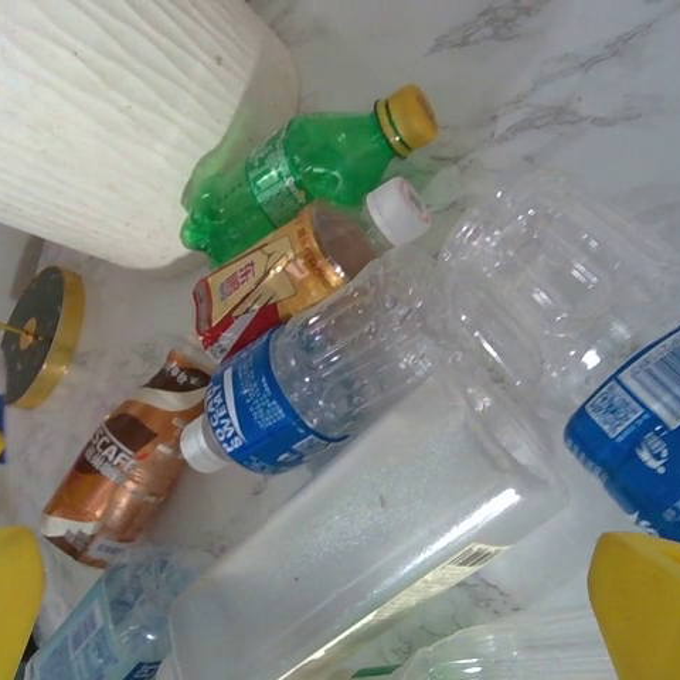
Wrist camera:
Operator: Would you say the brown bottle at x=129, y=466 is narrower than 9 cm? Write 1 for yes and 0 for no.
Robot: 1
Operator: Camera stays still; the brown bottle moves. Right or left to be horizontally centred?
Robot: right
